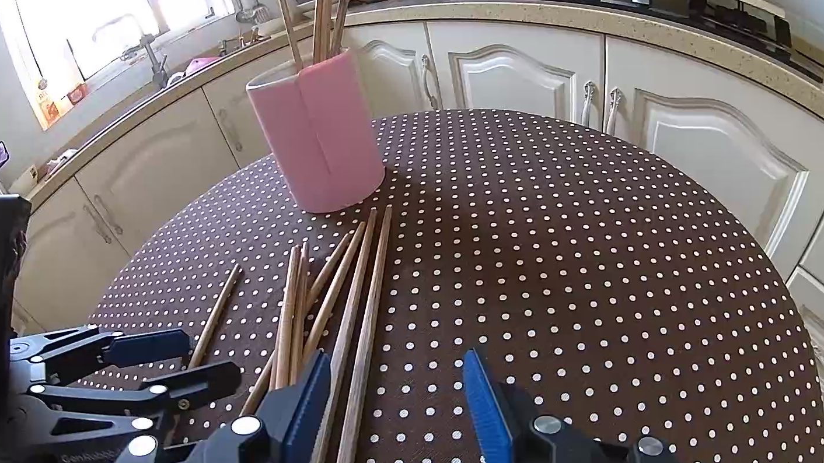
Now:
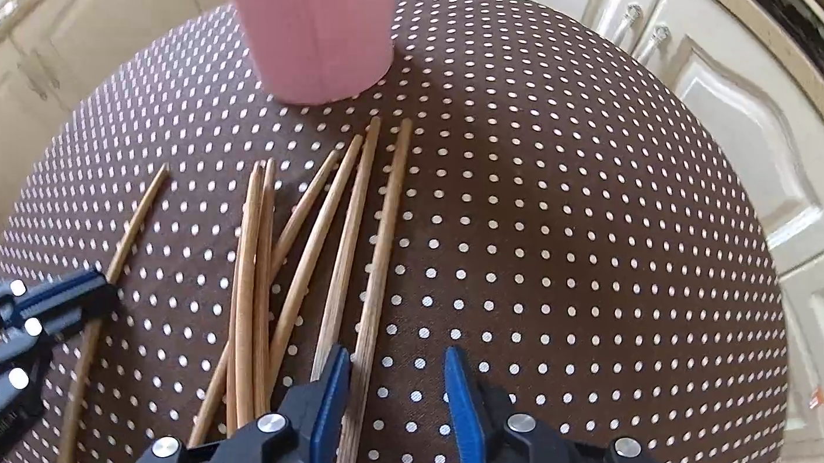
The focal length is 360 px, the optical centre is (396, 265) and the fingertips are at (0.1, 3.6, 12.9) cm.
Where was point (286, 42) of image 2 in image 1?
[308, 166]
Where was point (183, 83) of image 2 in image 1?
[241, 209]
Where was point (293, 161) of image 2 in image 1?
[321, 245]
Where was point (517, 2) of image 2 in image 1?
[486, 113]
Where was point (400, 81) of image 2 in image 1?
[390, 187]
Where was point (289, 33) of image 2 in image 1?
[309, 160]
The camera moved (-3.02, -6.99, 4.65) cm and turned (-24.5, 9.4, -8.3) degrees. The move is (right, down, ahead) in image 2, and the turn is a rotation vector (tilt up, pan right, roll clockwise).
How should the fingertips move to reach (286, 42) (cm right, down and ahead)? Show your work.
Same point in image 1: (308, 166)
Lens distortion: too large to triangulate
Estimated depth ~ 11.9 cm
Right of the camera ~ -4.4 cm
Down from the camera ~ -8.9 cm
From the fingertips = (right, down, depth) - fingertips = (-4.4, -8.9, 11.9) - (0.1, 3.6, 12.9) = (-4.5, -12.5, -1.0) cm
Between the fingers? no
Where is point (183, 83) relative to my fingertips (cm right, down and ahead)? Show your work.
Same point in image 1: (241, 209)
Lens distortion: too large to triangulate
Estimated depth ~ 16.8 cm
Right of the camera ~ -12.8 cm
Down from the camera ~ -10.9 cm
From the fingertips = (right, down, depth) - fingertips = (-12.8, -10.9, 16.8) - (0.1, 3.6, 12.9) = (-12.9, -14.5, 3.9) cm
Between the fingers? no
